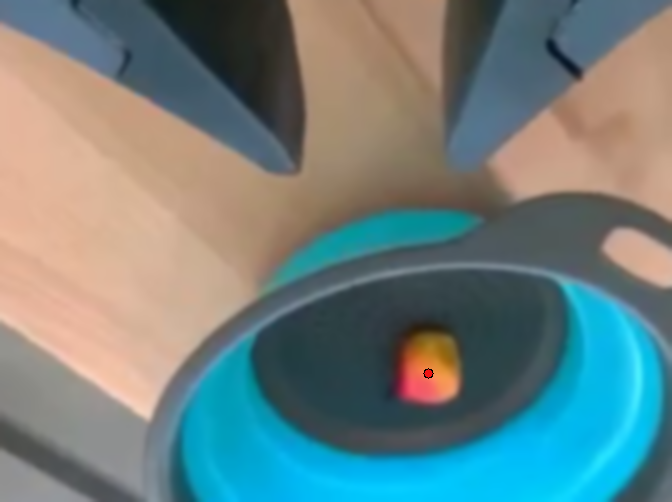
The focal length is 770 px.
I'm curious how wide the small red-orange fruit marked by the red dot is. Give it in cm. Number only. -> 2.7
